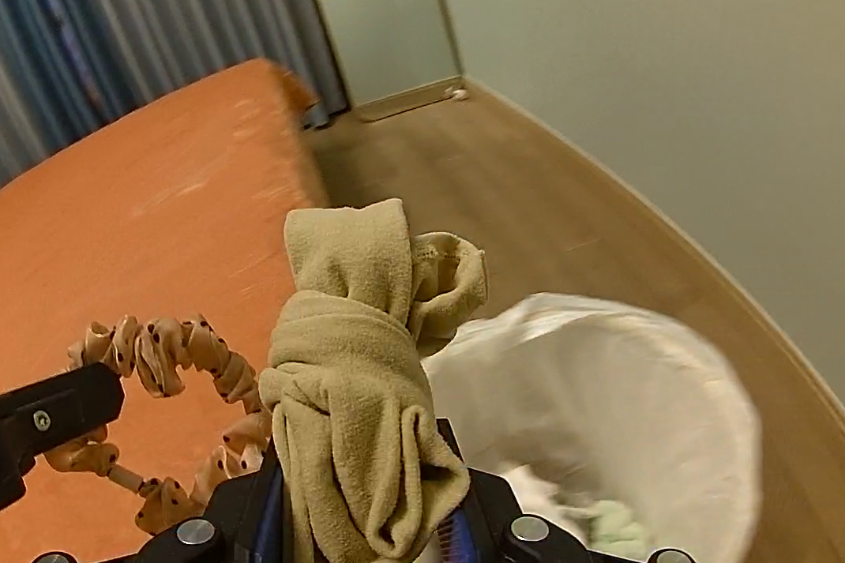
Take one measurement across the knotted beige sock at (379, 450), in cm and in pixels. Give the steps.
Physical size ≈ 3.7 cm
Edge pixels: (273, 441), (459, 458)
Size in pixels = √((459 - 273)² + (458 - 441)²) = 187 px
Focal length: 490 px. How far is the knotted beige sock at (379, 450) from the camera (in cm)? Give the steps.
Distance = focal length × physical size / size in pixels = 490 × 3.7 / 187 = 9.7 cm
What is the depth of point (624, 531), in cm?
35.4
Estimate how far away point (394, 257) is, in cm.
10.9
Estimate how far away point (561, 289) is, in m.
1.05
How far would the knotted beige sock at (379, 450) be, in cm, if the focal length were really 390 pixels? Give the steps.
Distance = focal length × physical size / size in pixels = 390 × 3.7 / 187 = 7.7 cm
